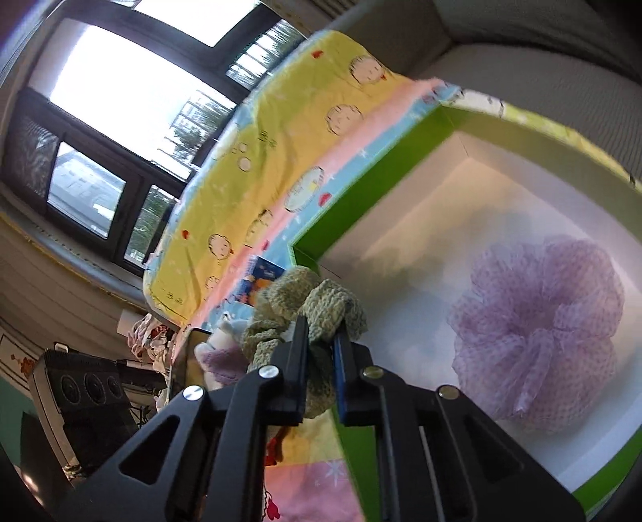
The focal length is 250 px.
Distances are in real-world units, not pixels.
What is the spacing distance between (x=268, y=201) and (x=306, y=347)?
48.2cm

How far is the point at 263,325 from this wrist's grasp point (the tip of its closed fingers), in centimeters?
4.1

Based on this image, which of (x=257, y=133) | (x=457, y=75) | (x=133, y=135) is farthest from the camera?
(x=133, y=135)

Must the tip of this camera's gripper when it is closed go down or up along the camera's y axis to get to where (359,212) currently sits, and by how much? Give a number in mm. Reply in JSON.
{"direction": "up", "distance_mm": 82}

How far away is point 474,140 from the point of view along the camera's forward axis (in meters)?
0.168

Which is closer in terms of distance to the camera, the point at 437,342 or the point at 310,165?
the point at 437,342

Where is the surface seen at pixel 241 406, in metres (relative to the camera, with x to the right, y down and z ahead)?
(-0.022, 0.040, 0.057)

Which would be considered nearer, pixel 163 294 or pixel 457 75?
pixel 457 75

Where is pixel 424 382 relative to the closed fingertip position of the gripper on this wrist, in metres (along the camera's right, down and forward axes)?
(0.071, 0.048, 0.020)

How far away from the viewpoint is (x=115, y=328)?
1149 millimetres

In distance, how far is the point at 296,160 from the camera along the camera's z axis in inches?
19.03

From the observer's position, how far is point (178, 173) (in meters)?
1.085

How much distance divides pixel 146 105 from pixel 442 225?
1391mm

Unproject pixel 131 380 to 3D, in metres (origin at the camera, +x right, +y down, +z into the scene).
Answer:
(-1.156, 0.707, 1.025)

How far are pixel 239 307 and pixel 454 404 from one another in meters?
0.420

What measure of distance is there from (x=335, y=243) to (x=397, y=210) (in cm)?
6.8

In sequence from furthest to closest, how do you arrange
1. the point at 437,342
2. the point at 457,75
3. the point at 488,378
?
the point at 457,75 → the point at 437,342 → the point at 488,378

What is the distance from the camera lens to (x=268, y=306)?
15.0cm

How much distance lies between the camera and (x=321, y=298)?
0.381ft

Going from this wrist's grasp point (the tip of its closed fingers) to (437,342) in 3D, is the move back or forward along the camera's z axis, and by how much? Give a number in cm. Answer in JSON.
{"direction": "forward", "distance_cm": 2.8}

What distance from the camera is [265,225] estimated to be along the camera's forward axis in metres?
0.496

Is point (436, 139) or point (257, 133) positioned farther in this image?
point (257, 133)

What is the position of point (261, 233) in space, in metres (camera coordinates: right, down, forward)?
(-0.128, -0.062, 0.500)

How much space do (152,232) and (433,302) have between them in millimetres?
1528

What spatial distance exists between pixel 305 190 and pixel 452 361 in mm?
366

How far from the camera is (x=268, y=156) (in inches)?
19.43

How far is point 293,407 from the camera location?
6.5 cm
